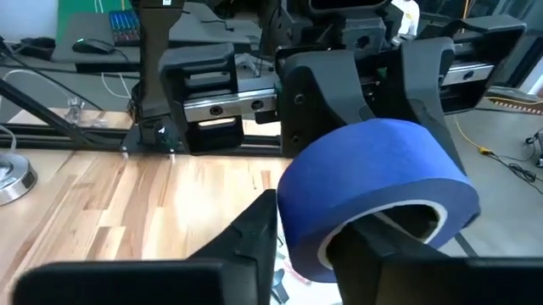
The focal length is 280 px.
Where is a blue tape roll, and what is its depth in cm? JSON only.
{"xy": [377, 166], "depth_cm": 7.4}
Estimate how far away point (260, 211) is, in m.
0.084
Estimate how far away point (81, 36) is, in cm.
98.3
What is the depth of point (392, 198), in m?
0.074
